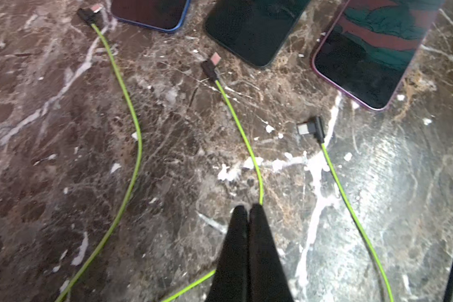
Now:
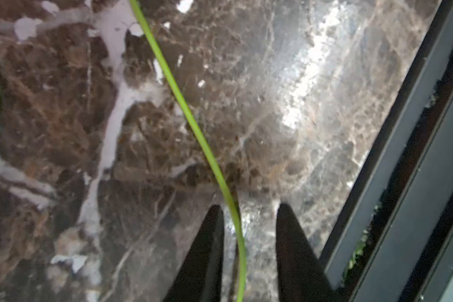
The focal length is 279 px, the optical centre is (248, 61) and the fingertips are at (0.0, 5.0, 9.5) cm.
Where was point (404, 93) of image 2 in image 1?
out of view
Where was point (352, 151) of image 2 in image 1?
[445, 246]
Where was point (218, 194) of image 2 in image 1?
[371, 267]
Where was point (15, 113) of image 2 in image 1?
[269, 207]
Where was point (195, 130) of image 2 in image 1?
[357, 224]
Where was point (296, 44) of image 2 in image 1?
[404, 180]
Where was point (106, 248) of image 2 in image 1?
[309, 296]
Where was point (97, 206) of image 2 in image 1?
[305, 266]
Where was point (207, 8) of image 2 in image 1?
[358, 159]
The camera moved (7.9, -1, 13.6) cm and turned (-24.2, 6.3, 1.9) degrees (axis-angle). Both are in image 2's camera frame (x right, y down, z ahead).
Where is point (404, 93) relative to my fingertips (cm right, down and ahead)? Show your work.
In image 1: out of view, so can't triangulate
Depth by eye ≈ 11.6 cm
Right of the camera = (x - centre x) · depth / focal length = (404 - 248) · 11.6 / 279 = 6.5 cm
Down from the camera = (y - centre y) · depth / focal length = (93 - 61) · 11.6 / 279 = 1.3 cm
Offset = (right, down, depth) - fingertips = (6.5, 1.3, 11.6) - (0.0, 5.0, 9.5) = (6.5, -3.7, 2.1) cm
Between the fingers? no
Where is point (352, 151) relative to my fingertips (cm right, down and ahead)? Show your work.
In image 1: (445, 246)
Lens distortion: small, but non-square pixels can throw off triangulation
Depth by eye ≈ 11.6 cm
Right of the camera ≈ 4.4 cm
Down from the camera ≈ 3.5 cm
Offset = (right, down, depth) - fingertips = (4.4, 3.5, 11.6) - (0.0, 5.0, 9.5) = (4.4, -1.5, 2.1) cm
Between the fingers? no
